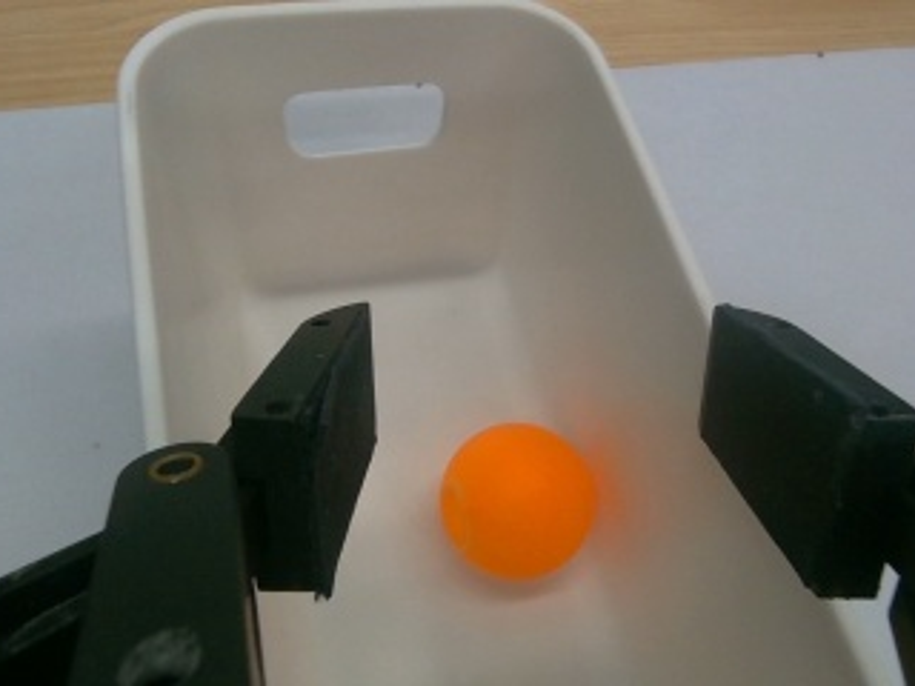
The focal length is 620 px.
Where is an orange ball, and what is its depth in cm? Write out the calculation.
Location: (516, 490)
Edges: (462, 446), (571, 555)
Span in the image = sqrt((571 - 462)^2 + (555 - 446)^2) = 154 px
Actual span ≈ 4.1 cm
Depth = focal length * actual span / span in the image = 620 * 4.1 / 154 = 16.5 cm
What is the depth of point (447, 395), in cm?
20.1
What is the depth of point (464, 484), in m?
0.167
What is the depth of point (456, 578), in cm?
17.8
